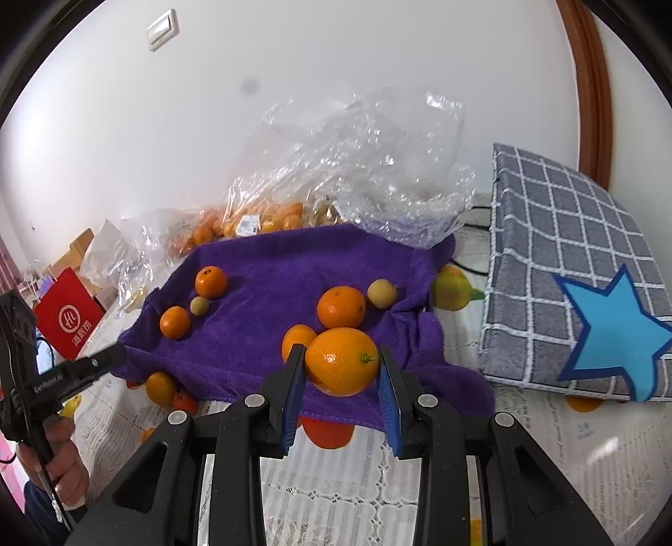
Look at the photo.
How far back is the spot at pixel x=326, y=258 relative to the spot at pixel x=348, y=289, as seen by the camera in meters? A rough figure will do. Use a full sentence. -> Relative to the spot at pixel x=348, y=289, the spot at pixel x=326, y=258 is further back by 0.09 metres.
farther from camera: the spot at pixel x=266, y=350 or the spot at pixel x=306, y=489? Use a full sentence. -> Depth comparison of the spot at pixel x=266, y=350 and the spot at pixel x=306, y=489: the farther is the spot at pixel x=266, y=350.
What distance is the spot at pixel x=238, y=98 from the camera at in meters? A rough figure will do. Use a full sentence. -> Along the camera's viewing axis, the spot at pixel x=238, y=98 is 0.36 metres out.
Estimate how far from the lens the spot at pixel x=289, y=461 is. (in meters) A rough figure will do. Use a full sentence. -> The distance between the lens and the spot at pixel x=289, y=461 is 0.15 metres.
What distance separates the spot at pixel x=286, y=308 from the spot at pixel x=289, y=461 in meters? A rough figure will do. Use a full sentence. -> Measured point to point, the spot at pixel x=286, y=308 and the spot at pixel x=289, y=461 are 0.15 metres apart.
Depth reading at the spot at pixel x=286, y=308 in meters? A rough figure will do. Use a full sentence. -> The range from the camera to the spot at pixel x=286, y=308 is 0.26 metres.
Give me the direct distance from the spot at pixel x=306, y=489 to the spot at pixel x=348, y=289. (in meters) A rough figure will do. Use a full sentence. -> A straight line from the spot at pixel x=306, y=489 to the spot at pixel x=348, y=289 would be 0.16 metres long.
